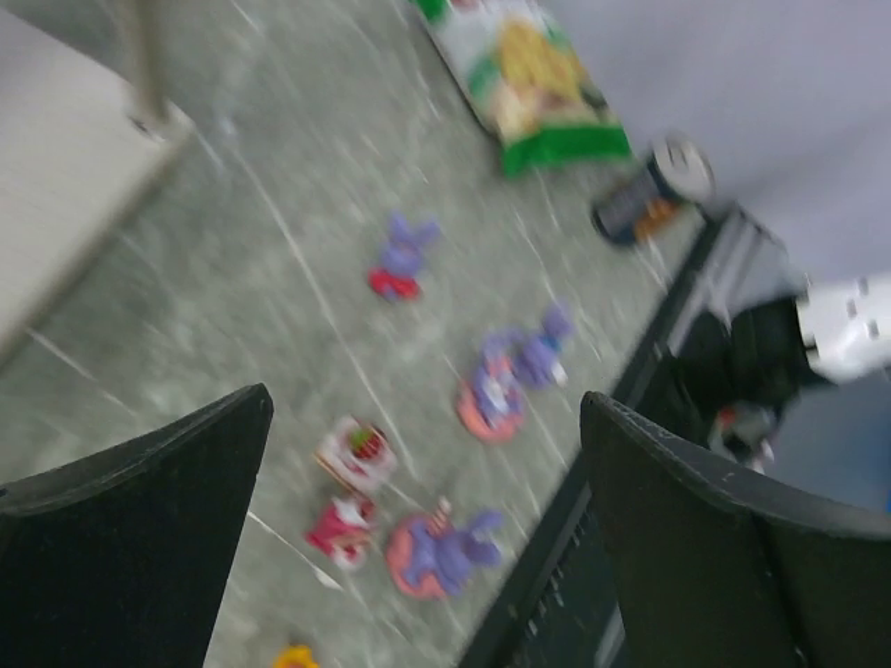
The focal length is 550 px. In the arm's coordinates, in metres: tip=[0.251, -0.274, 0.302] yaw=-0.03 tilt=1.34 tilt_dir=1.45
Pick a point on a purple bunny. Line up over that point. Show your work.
Purple bunny: at (394, 277)
Spot straight below the gripper: (296, 519)
Gap right in the image ≈ 0.053 m
Gap up in the image ≈ 0.195 m
Image right, in the arm's axes = (cos(yaw), sin(yaw)) = (cos(-0.03), sin(-0.03)) = (1.000, -0.030)
Image up, in the arm's axes = (-sin(yaw), cos(yaw)) = (0.030, 1.000)
Move = gap right · image right + gap up · image up = 0.053 · (1.000, -0.030) + 0.195 · (0.030, 1.000) = (0.059, 0.193) m
New position = tip + move = (0.251, -0.274) + (0.059, 0.193) = (0.310, -0.081) m
Distance to move = √(0.059² + 0.193²) = 0.202 m
Lined up already (within 0.02 m)? 0.202 ≥ 0.02, so no
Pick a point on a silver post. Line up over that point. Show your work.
Silver post: at (141, 38)
Spot straight below the gripper: (296, 519)
Gap right in the image ≈ -0.140 m
Gap up in the image ≈ 0.248 m
Image right, in the arm's axes = (cos(yaw), sin(yaw)) = (cos(-0.03), sin(-0.03)) = (1.000, -0.030)
Image up, in the arm's axes = (-sin(yaw), cos(yaw)) = (0.030, 1.000)
Move = gap right · image right + gap up · image up = -0.140 · (1.000, -0.030) + 0.248 · (0.030, 1.000) = (-0.133, 0.252) m
New position = tip + move = (0.251, -0.274) + (-0.133, 0.252) = (0.118, -0.022) m
Distance to move = √((-0.133)² + 0.252²) = 0.285 m
Lined up already (within 0.02 m)? 0.285 ≥ 0.02, so no
